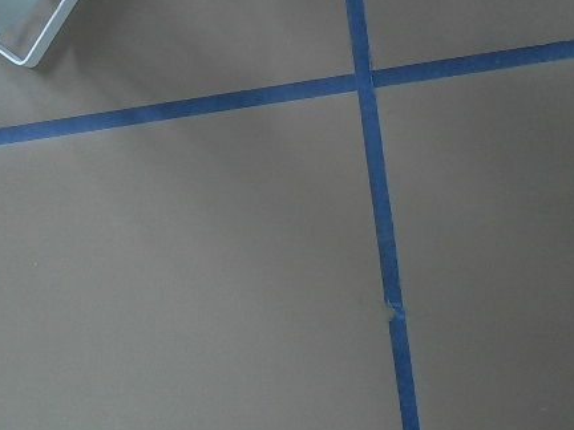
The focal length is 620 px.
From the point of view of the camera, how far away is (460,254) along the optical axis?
1.177 feet

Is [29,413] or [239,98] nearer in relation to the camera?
[239,98]

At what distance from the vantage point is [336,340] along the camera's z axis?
1.210 feet

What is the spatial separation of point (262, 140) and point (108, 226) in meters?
0.106

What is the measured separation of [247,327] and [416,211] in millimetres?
120

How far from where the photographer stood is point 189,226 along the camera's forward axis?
36.4 centimetres

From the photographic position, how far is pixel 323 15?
0.344 meters

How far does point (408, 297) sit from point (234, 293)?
0.101 meters

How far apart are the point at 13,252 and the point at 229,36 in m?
0.184

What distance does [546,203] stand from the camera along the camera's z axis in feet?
1.157

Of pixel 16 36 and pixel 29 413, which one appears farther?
pixel 29 413

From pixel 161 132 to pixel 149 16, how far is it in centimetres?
6.7

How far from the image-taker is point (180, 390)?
37.7cm

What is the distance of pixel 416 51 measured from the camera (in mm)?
345

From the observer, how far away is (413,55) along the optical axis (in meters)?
0.345

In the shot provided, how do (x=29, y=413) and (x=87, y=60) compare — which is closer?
(x=87, y=60)

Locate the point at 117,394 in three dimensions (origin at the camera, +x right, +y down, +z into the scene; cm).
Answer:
(-10.4, 11.0, 38.0)

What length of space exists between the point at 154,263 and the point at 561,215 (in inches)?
9.24

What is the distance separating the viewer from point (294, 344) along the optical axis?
1.215ft

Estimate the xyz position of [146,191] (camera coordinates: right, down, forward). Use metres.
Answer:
(-0.083, -0.014, 0.362)

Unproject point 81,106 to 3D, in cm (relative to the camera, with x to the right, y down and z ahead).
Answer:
(-12.1, -6.4, 35.7)
